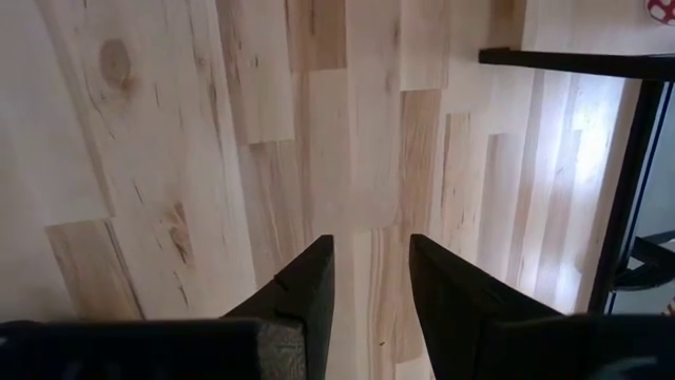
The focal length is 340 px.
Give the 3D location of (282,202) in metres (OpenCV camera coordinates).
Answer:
(-0.050, 0.008, 0.276)

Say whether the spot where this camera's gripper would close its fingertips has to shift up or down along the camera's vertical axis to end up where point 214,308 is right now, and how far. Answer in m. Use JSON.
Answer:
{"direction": "down", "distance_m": 0.080}

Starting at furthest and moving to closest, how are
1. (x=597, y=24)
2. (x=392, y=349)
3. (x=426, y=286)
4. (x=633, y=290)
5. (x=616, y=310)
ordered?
1. (x=616, y=310)
2. (x=633, y=290)
3. (x=392, y=349)
4. (x=597, y=24)
5. (x=426, y=286)

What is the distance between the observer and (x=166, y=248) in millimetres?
259

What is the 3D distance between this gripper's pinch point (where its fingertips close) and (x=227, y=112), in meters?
0.180

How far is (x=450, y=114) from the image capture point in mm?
297

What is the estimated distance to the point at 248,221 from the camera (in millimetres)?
272

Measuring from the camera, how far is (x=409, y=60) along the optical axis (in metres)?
0.271

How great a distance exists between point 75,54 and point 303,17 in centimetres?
14.4

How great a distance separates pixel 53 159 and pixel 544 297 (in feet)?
1.626

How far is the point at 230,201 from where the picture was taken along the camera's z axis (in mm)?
263

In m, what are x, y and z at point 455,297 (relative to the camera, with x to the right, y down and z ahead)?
(0.024, 0.022, 0.073)

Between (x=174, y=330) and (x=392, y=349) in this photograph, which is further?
(x=392, y=349)

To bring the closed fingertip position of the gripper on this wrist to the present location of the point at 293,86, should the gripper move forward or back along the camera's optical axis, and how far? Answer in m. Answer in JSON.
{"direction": "forward", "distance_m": 0.142}

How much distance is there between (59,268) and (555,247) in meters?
0.469

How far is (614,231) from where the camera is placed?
1.311 feet

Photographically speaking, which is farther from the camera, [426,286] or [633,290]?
[633,290]

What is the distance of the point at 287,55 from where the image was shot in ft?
0.797

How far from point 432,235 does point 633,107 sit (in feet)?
0.842

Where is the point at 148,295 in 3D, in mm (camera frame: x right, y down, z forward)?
(-154, 81, 266)

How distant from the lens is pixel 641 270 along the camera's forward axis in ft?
1.336

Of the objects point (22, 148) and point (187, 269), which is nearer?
point (22, 148)

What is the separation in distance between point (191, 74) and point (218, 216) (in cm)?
10.4

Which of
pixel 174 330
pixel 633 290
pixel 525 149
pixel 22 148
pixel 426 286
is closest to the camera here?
pixel 174 330

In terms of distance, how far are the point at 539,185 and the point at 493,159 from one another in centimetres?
7.1

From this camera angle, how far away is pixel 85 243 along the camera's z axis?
0.241 meters

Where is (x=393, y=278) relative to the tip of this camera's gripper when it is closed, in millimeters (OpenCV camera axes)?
(37, 65, 225)
